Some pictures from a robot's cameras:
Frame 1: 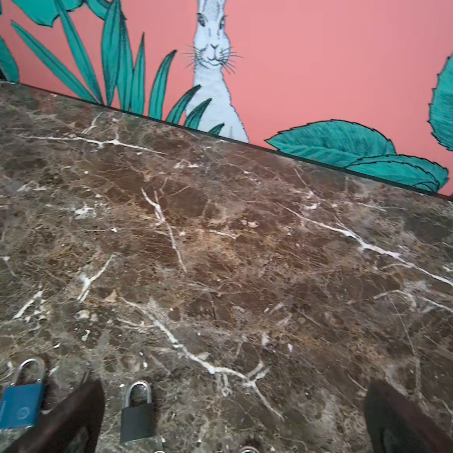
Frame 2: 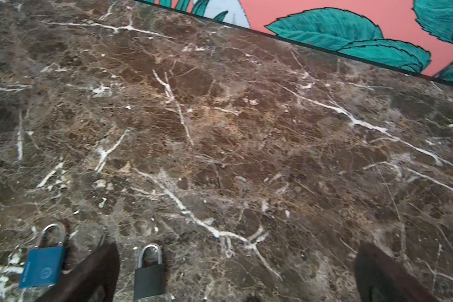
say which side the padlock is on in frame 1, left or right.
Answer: left
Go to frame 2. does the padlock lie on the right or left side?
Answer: left
